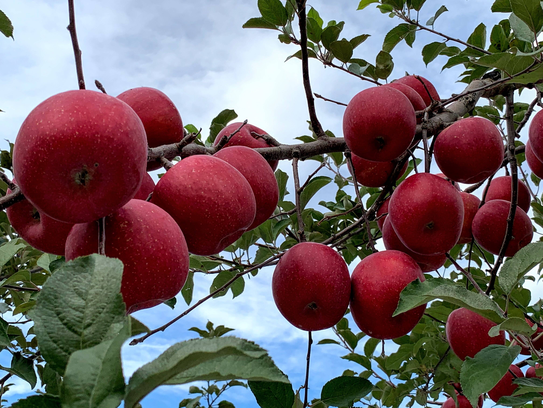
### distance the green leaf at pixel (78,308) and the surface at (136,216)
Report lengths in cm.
11.3 cm.

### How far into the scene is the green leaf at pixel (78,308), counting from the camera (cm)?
31.5 cm.

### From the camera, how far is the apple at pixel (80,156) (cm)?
39.1 cm.

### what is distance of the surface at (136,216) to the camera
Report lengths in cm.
41.9 cm.

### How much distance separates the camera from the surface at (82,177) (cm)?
39.5 cm.

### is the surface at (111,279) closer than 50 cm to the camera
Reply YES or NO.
YES.

